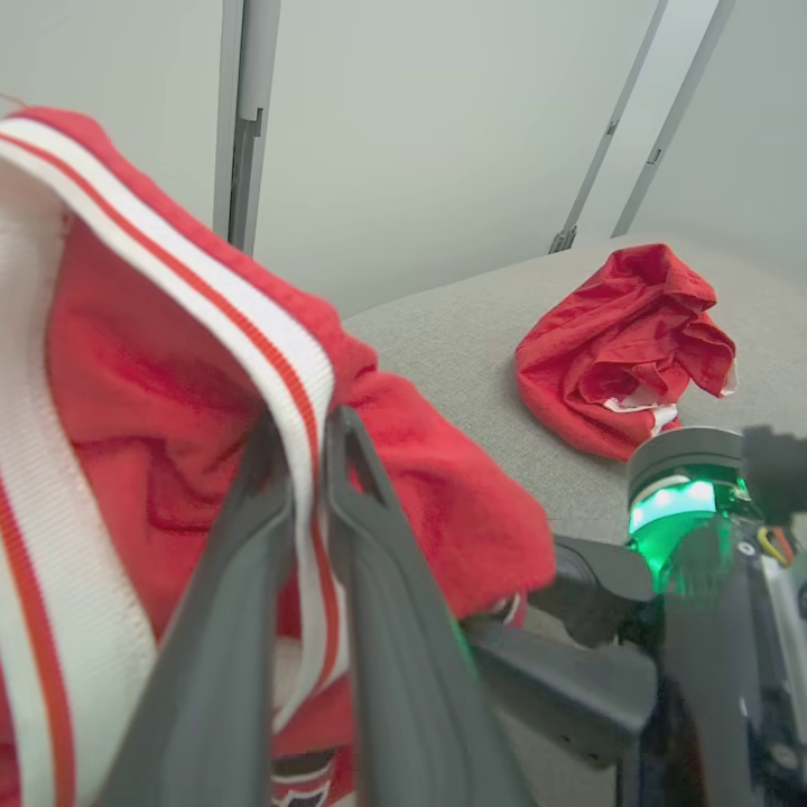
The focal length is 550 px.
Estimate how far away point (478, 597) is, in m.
0.107
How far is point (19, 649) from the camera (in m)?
0.083
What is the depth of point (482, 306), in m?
0.650
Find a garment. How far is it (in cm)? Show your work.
Pixel: (610, 356)
Opposite edges: (552, 430), (711, 287)
Size in the image = √((711 − 552)² + (430 − 287)²) = 214 px
Real size ≈ 16.1 cm
Depth = focal length × real size / size in the image = 550 × 16.1 / 214 = 41.4 cm
